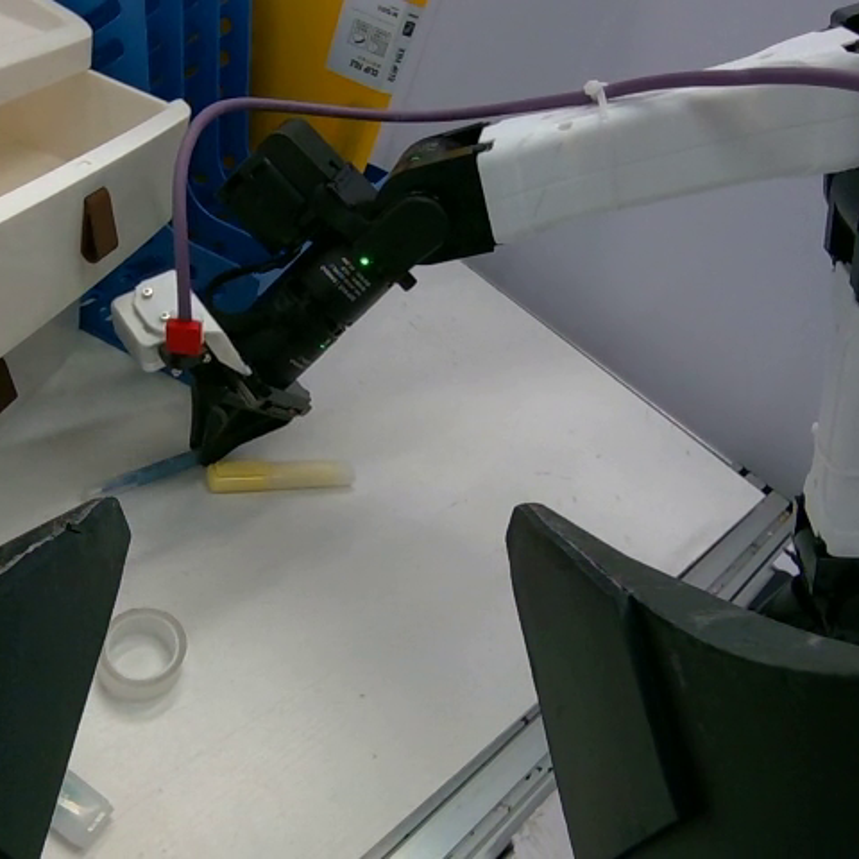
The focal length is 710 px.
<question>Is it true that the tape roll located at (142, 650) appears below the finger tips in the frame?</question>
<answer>Yes.</answer>
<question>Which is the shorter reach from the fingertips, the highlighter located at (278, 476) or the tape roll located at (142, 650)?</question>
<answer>I'd say the tape roll.</answer>
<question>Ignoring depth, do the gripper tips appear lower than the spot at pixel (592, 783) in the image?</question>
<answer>No.</answer>
